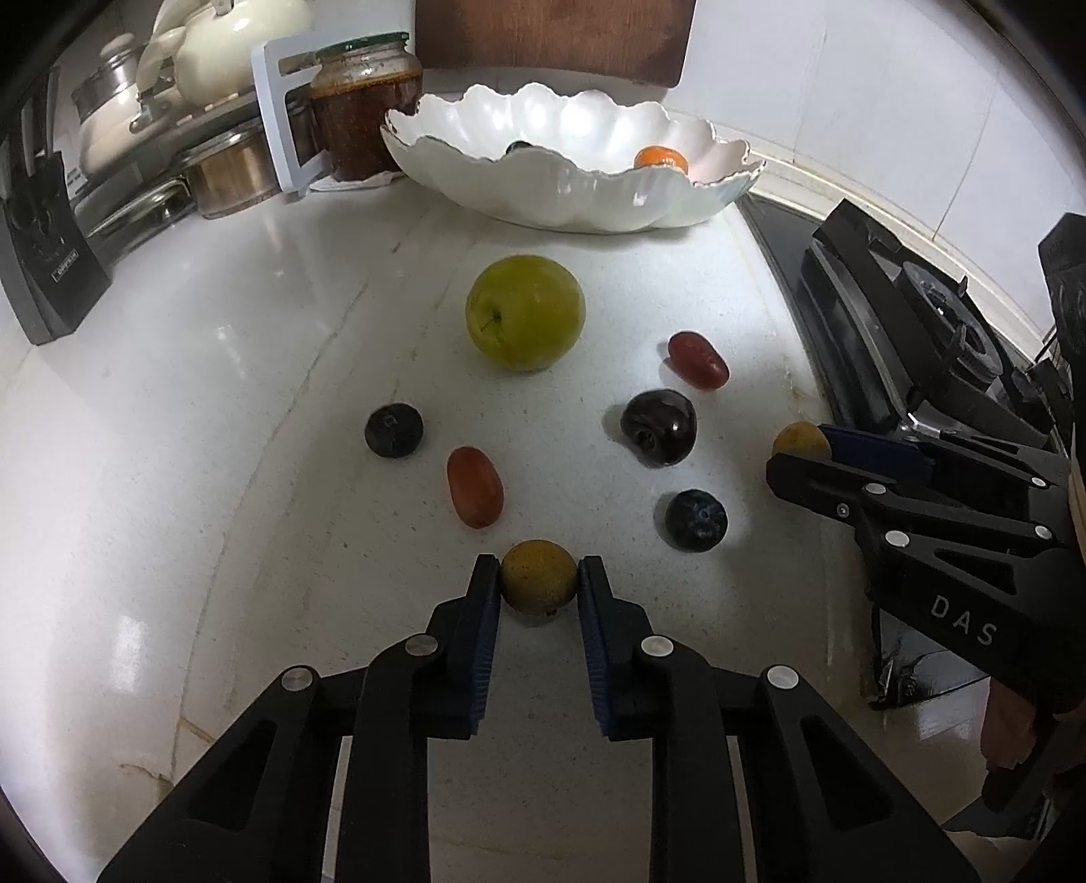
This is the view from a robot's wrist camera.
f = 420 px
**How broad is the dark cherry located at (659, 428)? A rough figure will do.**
Roughly 3 centimetres.

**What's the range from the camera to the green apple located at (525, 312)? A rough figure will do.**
Somewhere near 15 centimetres.

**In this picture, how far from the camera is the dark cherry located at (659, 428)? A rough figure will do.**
14 centimetres.

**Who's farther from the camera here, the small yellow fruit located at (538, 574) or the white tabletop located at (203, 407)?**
I'd go with the white tabletop.

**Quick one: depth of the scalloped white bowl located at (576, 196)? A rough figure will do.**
Depth: 19 centimetres.

